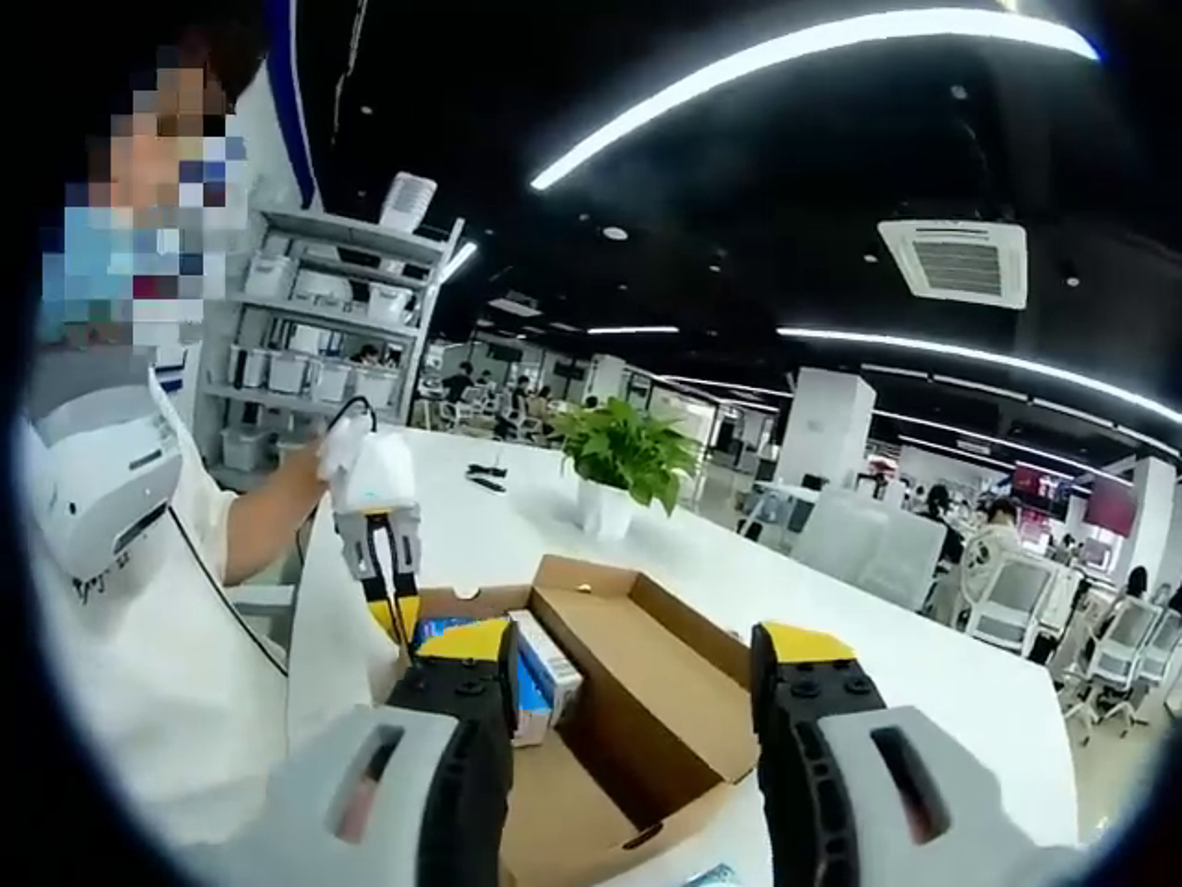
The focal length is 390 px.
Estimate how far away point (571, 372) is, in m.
5.495
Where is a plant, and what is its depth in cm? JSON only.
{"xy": [621, 448], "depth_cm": 88.1}
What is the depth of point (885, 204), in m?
1.636
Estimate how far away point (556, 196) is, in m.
2.827
